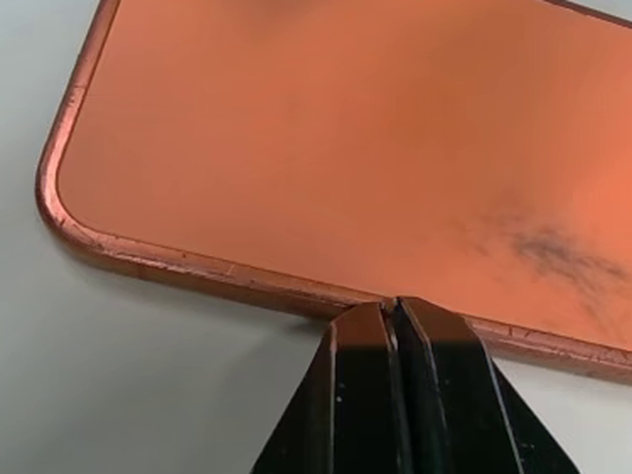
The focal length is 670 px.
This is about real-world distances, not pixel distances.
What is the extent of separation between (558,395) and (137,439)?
0.065 m

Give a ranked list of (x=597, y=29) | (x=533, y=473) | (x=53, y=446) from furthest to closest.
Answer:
(x=597, y=29) → (x=53, y=446) → (x=533, y=473)

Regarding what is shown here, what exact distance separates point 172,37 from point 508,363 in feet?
0.247

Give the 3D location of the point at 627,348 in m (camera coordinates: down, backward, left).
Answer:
(0.018, -0.104, -0.050)

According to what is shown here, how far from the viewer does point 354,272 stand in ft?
0.328

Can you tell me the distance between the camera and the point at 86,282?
0.103 metres

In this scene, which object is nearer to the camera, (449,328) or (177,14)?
(449,328)

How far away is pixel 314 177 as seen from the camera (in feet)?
0.346

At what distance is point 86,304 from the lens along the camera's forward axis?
0.334 feet

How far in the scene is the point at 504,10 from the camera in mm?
125

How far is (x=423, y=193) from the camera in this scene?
106 mm

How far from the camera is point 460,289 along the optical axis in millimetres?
100

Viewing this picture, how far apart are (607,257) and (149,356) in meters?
0.076

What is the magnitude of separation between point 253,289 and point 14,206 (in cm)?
4.0

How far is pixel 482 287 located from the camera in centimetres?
10.1

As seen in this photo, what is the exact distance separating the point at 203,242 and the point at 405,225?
1.22 inches

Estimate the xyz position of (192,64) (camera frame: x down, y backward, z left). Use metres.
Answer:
(-0.027, -0.110, 0.020)

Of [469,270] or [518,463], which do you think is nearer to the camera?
[518,463]

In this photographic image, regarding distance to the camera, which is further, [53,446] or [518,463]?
[53,446]

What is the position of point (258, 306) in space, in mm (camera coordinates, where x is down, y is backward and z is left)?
(11, -103, 9)

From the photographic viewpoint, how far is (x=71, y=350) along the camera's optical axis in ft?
0.326

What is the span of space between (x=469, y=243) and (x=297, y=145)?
0.031m

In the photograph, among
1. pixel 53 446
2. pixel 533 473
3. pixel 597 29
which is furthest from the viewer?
pixel 597 29
